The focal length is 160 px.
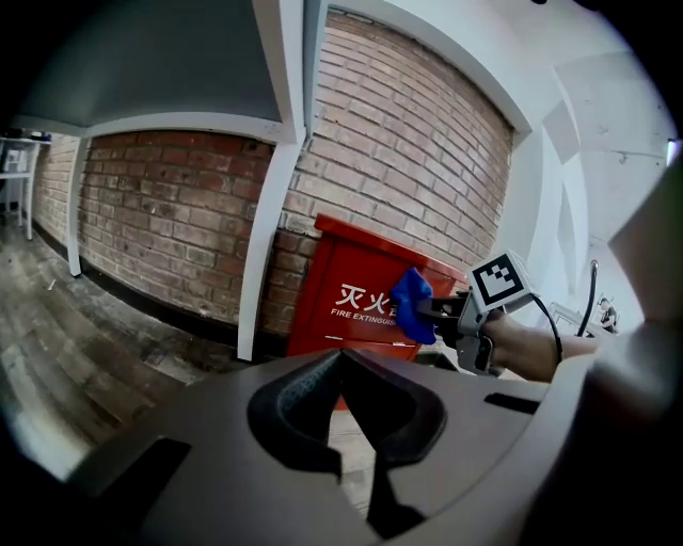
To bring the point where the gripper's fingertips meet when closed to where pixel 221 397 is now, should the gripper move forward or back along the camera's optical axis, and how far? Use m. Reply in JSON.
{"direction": "back", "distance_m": 0.071}

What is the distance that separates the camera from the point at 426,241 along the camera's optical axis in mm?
553

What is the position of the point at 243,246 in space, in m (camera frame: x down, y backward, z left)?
(-0.072, -0.439, 0.292)

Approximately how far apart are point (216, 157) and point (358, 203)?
0.455m

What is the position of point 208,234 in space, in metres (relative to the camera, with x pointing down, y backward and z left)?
(-0.113, -0.406, 0.405)

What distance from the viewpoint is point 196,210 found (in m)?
0.377

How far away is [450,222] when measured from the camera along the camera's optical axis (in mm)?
551

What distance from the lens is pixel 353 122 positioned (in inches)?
15.30

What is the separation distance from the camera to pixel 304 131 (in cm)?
32.4

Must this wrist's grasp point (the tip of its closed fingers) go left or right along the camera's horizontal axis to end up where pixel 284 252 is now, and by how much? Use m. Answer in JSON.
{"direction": "left", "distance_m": 0.180}

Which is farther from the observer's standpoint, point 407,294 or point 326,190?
point 326,190

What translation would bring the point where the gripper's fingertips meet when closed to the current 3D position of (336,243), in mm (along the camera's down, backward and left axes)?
(-98, -148, 15)

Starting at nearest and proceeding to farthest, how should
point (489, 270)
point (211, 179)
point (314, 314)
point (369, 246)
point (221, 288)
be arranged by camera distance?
point (489, 270), point (369, 246), point (314, 314), point (211, 179), point (221, 288)

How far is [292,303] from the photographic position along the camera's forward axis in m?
0.525

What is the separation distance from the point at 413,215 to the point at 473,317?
1.423 ft

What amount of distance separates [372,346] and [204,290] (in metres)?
0.557

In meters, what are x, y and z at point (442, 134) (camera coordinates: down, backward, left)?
(-0.514, -0.440, -0.380)

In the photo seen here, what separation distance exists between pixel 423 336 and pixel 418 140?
61.0cm

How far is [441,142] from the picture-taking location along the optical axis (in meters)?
0.449

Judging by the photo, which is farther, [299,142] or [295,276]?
[295,276]

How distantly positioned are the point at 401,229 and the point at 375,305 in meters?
0.329

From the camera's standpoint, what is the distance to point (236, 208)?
404mm

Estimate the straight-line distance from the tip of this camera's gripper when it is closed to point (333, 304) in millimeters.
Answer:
184

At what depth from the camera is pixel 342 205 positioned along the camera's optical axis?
462 mm

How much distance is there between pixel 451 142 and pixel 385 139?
30.1 cm

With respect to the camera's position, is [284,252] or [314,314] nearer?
[314,314]

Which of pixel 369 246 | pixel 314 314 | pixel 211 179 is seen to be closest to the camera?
pixel 369 246
